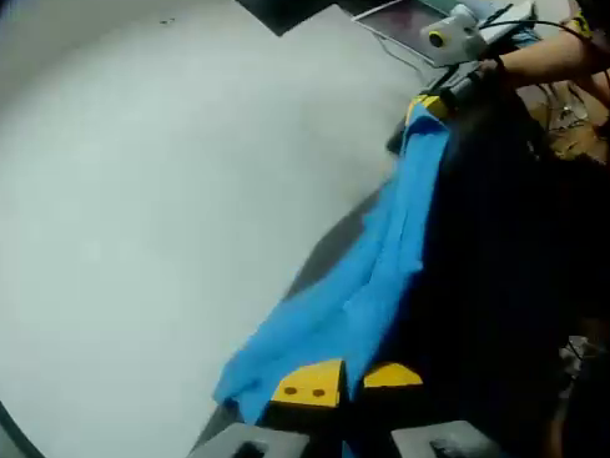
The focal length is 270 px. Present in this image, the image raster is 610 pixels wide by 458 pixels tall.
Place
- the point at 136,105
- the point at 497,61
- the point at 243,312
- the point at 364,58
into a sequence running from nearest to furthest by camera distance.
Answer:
the point at 497,61, the point at 243,312, the point at 136,105, the point at 364,58

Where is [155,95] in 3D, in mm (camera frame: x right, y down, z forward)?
(-641, -549, 866)

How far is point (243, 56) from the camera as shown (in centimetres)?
118.2

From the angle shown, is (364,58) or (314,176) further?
(364,58)

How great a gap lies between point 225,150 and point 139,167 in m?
0.320

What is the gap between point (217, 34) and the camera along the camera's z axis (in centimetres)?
119.8

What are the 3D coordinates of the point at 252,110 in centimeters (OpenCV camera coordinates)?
(-23.7, -50.4, 103.8)

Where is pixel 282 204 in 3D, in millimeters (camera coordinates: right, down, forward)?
(-79, -86, 912)

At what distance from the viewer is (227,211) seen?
0.815 meters

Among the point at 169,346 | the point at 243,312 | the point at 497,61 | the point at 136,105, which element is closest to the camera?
the point at 497,61

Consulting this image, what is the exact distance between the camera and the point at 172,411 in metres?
0.501

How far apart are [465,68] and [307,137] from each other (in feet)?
2.935

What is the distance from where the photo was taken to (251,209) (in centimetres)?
85.4

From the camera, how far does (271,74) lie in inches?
47.06

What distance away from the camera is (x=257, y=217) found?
2.790 feet

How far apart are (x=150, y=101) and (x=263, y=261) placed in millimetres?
799

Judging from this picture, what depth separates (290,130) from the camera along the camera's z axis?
107.4cm

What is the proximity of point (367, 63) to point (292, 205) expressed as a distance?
1564 millimetres

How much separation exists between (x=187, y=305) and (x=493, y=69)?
0.811 metres

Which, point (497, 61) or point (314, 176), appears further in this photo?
point (314, 176)

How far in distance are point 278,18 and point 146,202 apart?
2.030 ft

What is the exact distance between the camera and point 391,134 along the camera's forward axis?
140.9 cm

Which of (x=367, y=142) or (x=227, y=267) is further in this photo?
(x=367, y=142)
